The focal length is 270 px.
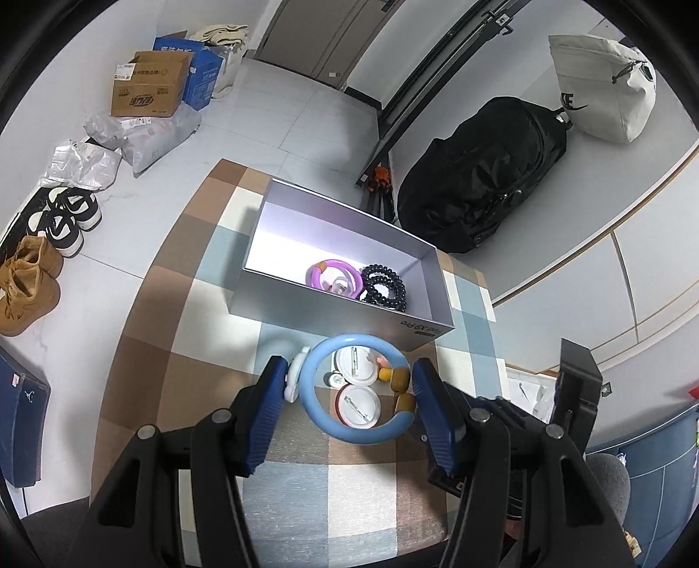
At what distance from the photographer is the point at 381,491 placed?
181mm

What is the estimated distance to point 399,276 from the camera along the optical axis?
0.312m

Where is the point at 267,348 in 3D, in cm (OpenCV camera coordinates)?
(-6.3, 3.9, 20.0)

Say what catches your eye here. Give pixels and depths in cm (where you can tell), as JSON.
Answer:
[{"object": "silver box", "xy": [305, 308], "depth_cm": 18.9}, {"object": "black backpack", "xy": [480, 192], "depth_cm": 45.9}, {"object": "light blue bracelet", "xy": [323, 420]}, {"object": "purple bracelet", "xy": [337, 274]}, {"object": "black beaded bracelet", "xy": [386, 288]}]

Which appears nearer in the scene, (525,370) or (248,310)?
(248,310)

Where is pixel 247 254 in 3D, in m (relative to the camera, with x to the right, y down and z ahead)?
(-0.062, -0.027, 0.156)

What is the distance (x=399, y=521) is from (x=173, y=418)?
199 mm

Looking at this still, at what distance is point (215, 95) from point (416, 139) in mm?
1069

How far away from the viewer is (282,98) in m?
1.302

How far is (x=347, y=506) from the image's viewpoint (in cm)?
16.3

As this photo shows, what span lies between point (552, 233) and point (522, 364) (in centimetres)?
69.1

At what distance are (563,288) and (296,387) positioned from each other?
61.1 cm

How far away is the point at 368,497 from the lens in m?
0.174

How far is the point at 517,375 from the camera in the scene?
1032 millimetres

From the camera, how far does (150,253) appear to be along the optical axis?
0.566 meters

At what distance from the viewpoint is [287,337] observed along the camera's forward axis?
0.698ft

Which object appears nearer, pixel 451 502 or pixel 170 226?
pixel 451 502

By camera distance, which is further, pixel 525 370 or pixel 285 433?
pixel 525 370
